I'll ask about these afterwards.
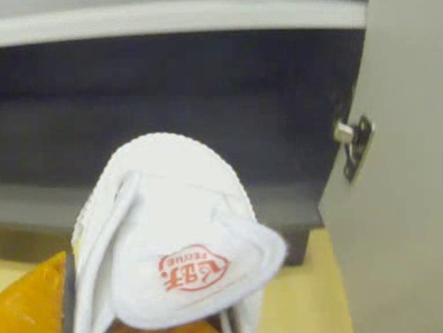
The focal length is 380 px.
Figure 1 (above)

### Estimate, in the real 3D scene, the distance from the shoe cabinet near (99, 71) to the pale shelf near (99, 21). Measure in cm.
Approximately 33.6 cm.

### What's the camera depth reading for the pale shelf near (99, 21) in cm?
I'd estimate 19.5 cm.

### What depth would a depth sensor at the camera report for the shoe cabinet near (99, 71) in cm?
The camera is 50.7 cm from the shoe cabinet near (99, 71).

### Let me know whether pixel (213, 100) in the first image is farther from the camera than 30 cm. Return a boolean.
True

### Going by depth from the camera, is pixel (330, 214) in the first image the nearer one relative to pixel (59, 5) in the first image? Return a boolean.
True

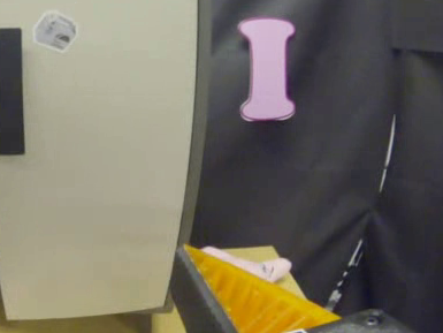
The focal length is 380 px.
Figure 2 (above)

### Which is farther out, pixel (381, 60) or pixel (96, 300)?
It would be pixel (381, 60).

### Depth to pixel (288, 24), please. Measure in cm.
Somewhere near 96.3 cm.

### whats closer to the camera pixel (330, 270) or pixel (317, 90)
Pixel (317, 90), it seems.

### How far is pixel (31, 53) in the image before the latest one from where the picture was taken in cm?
The depth is 47.2 cm.

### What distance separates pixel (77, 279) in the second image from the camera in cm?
Depth: 44.3 cm.

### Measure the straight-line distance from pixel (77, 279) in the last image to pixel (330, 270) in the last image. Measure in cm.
It comes to 112.8 cm.

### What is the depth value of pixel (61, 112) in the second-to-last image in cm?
Roughly 47.6 cm.

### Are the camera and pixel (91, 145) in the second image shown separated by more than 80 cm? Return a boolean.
False

